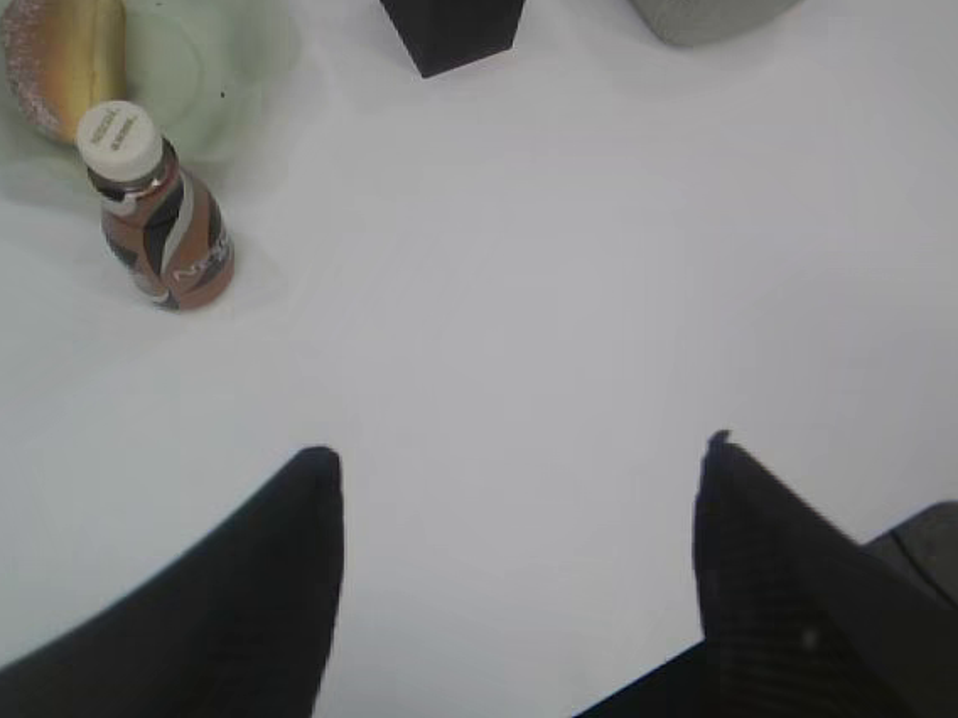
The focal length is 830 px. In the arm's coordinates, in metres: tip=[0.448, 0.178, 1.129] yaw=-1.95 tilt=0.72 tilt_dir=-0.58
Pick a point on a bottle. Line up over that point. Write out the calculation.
Bottle: at (164, 230)
Spot straight below the gripper: (393, 557)
Error right in the picture ≈ -0.122 m
Error up in the picture ≈ 0.145 m
Picture right, in the arm's axes = (cos(yaw), sin(yaw)) = (cos(-1.95), sin(-1.95)) = (-0.370, -0.929)
Picture up, in the arm's axes = (-sin(yaw), cos(yaw)) = (0.929, -0.370)
Move = error right × picture right + error up × picture up = -0.122 × (-0.370, -0.929) + 0.145 × (0.929, -0.370) = (0.180, 0.060) m
Target = tip + move = (0.448, 0.178) + (0.180, 0.060) = (0.628, 0.238) m
Distance to move = √(0.180² + 0.060²) = 0.190 m
Lined up to begin with (within 0.02 m)? 0.190 ≥ 0.02, so no
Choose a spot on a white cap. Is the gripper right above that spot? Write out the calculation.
White cap: at (120, 140)
Spot straight below the gripper: (393, 557)
Error right in the picture ≈ -0.129 m
Error up in the picture ≈ 0.159 m
Picture right, in the arm's axes = (cos(yaw), sin(yaw)) = (cos(-1.95), sin(-1.95)) = (-0.370, -0.929)
Picture up, in the arm's axes = (-sin(yaw), cos(yaw)) = (0.929, -0.370)
Move = error right × picture right + error up × picture up = -0.129 × (-0.370, -0.929) + 0.159 × (0.929, -0.370) = (0.195, 0.061) m
Target = tip + move = (0.448, 0.178) + (0.195, 0.061) = (0.643, 0.239) m
Distance to move = √(0.195² + 0.061²) = 0.204 m
Lined up (within 0.02 m)? 0.204 ≥ 0.02, so no
